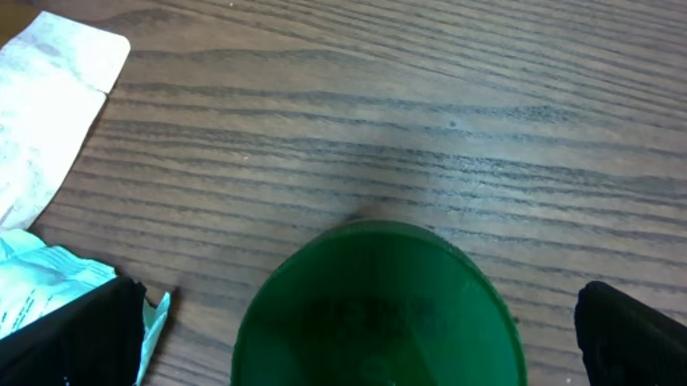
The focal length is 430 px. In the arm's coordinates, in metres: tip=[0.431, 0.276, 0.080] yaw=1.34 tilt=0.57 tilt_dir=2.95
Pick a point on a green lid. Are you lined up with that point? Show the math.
Green lid: pixel (378, 310)
Where the gripper would land: (369, 301)
Error right in the image ≈ 0.002 m
Error up in the image ≈ -0.001 m
Image right, in the arm's axes = (cos(yaw), sin(yaw)) = (cos(1.34), sin(1.34)) = (0.229, 0.973)
Image up, in the arm's axes = (-sin(yaw), cos(yaw)) = (-0.973, 0.229)
Move = error right * image right + error up * image up = 0.002 * (0.229, 0.973) + (-0.001) * (-0.973, 0.229) = (0.001, 0.002) m
Goal = tip + move = (0.431, 0.276) + (0.001, 0.002) = (0.432, 0.278) m
Distance to move = sqrt(0.001^2 + 0.002^2) = 0.002 m
Lined up (within 0.02 m)? 0.002 < 0.02, so yes
